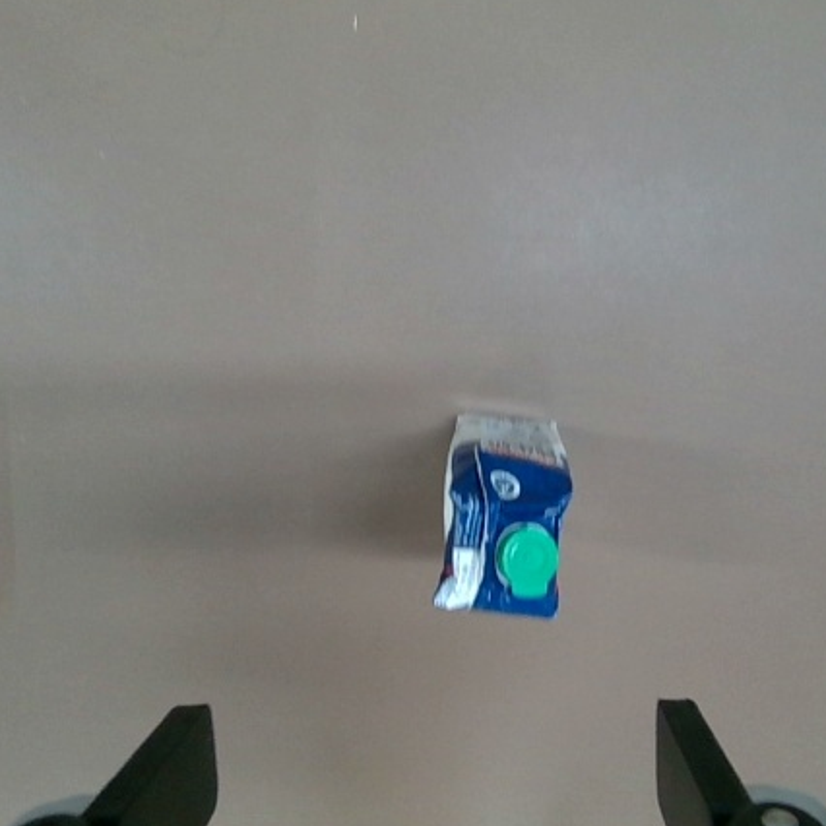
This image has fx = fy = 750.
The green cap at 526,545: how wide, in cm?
3.0
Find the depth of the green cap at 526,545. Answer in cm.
39.0
